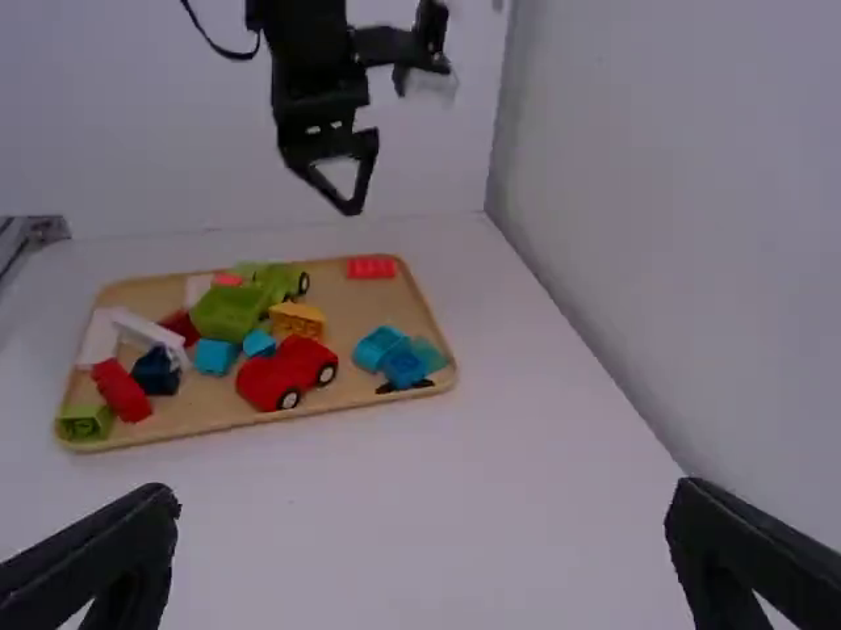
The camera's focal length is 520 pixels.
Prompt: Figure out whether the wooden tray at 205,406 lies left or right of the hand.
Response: The wooden tray at 205,406? left.

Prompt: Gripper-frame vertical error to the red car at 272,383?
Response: In gripper coordinates, the vertical correction needed to align with the red car at 272,383 is 191 mm down.

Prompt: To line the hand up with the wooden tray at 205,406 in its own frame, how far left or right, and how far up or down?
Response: The gripper should go 209 mm left and 214 mm down.

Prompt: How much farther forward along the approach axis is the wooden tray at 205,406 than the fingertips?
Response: The wooden tray at 205,406: 334 mm.

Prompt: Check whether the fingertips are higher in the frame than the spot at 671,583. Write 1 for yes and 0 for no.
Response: 1.

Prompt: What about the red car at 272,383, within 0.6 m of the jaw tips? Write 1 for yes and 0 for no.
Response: 1

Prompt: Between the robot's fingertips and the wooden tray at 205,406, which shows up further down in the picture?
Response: In the picture, the robot's fingertips appear further down.

